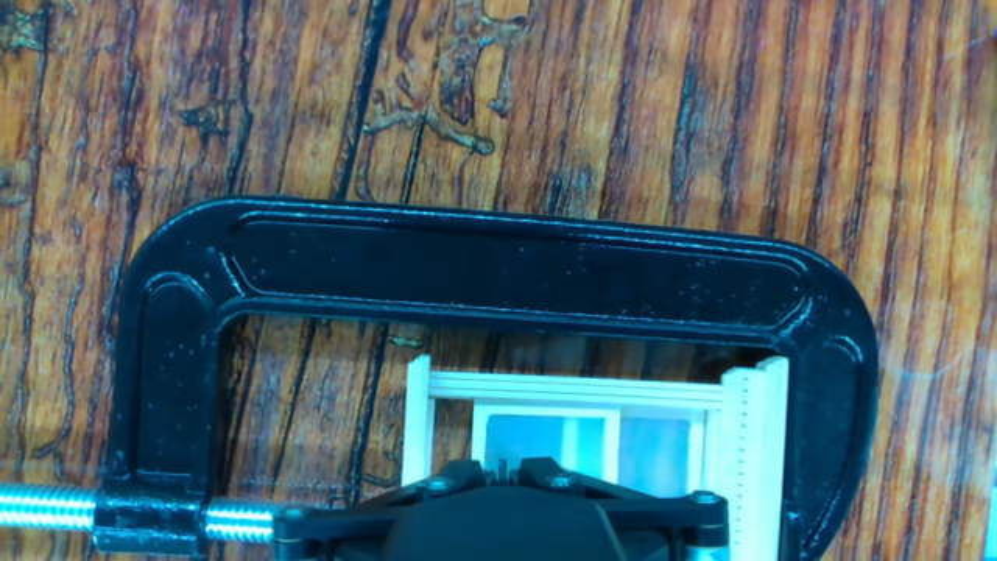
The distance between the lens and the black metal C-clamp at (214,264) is 10 in.
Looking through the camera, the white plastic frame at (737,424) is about 11 in away.
